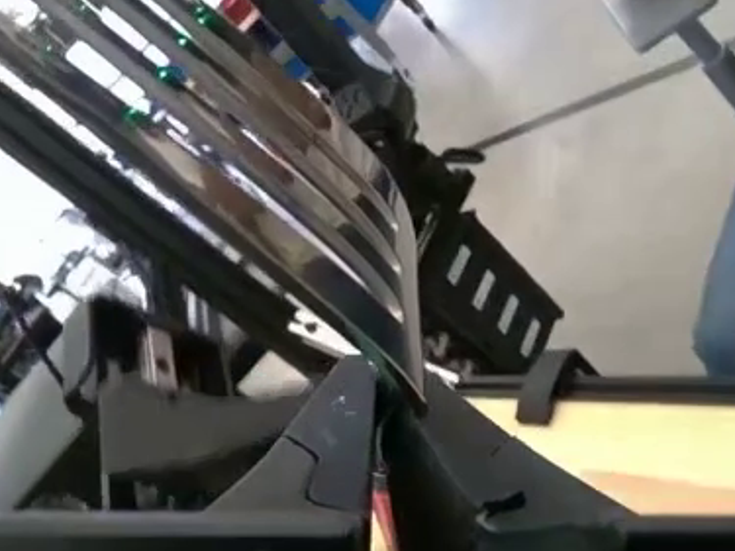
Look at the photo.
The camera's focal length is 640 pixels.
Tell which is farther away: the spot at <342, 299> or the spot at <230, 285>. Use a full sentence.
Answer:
Of the spot at <342, 299> and the spot at <230, 285>, the one sitting further away is the spot at <230, 285>.
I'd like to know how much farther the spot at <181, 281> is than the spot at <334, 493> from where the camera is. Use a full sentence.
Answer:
In this image, the spot at <181, 281> is behind the spot at <334, 493> by roughly 455 mm.
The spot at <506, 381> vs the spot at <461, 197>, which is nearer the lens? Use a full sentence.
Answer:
Out of the spot at <506, 381> and the spot at <461, 197>, closest to the camera is the spot at <506, 381>.
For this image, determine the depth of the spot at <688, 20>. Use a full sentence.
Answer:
From the lens, the spot at <688, 20> is about 674 mm away.
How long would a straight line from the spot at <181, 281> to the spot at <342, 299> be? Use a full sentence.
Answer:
From the spot at <181, 281> to the spot at <342, 299> it is 454 mm.
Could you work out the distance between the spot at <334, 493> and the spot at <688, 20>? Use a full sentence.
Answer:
The estimated distance from the spot at <688, 20> to the spot at <334, 493> is 750 mm.
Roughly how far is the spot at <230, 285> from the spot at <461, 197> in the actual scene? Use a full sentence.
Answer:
The spot at <461, 197> lies at a distance from the spot at <230, 285> of about 302 mm.
